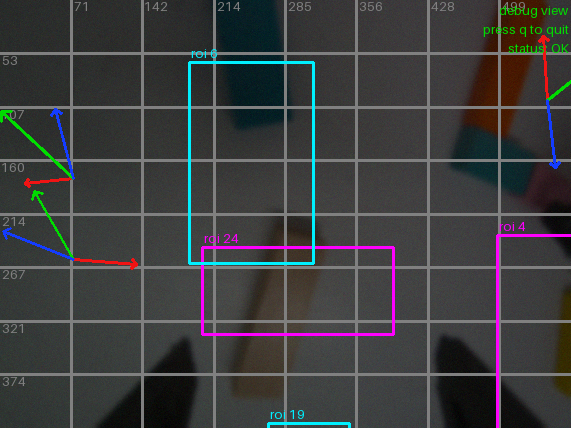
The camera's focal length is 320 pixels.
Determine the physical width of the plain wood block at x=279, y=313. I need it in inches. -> 1.2
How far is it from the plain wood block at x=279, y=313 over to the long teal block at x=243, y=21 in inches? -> 5.5
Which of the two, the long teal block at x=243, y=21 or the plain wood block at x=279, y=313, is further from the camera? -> plain wood block
